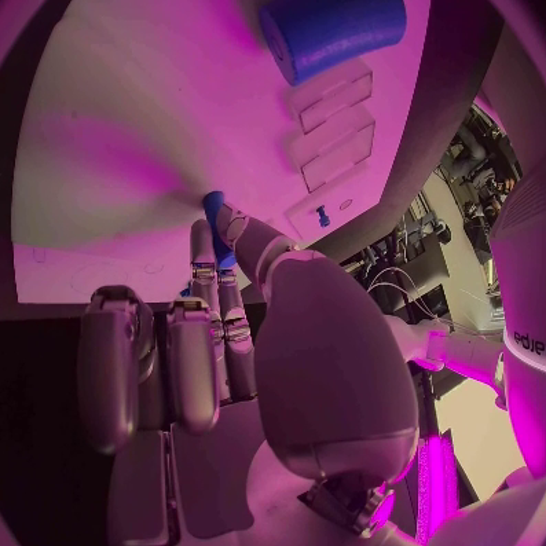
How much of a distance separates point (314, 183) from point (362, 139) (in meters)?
0.05

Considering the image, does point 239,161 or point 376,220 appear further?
point 376,220

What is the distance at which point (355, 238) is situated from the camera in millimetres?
494

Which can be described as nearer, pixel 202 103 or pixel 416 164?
pixel 202 103

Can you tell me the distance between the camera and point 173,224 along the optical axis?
14.5cm

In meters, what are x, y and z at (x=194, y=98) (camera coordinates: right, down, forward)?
(-0.039, -0.073, 0.075)

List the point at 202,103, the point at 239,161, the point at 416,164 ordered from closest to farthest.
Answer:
the point at 202,103 < the point at 239,161 < the point at 416,164

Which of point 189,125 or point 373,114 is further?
point 373,114

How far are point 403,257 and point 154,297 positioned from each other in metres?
1.75

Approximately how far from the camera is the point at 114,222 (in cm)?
10.5

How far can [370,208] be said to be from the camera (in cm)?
33.8

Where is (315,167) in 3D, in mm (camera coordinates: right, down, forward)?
(34, -68, 136)

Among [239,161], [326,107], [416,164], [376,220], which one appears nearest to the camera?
[326,107]

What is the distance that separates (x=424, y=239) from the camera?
130.0 cm

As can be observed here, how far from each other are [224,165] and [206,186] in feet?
0.07

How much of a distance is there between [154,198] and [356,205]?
11.07 inches

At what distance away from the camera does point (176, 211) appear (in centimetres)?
13.5

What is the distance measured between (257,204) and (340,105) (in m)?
0.10

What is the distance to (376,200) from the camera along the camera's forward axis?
0.30 m

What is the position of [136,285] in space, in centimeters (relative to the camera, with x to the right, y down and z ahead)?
(-16.7, 1.0, 18.8)

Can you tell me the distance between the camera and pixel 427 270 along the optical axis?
4.193 ft

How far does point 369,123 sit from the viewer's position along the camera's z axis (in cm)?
11.1

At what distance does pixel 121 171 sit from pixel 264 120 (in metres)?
0.09
